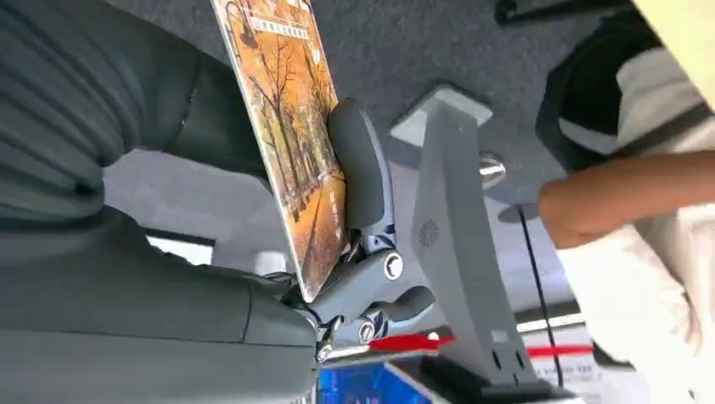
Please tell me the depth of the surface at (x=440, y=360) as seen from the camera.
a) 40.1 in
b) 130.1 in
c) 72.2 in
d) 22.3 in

a

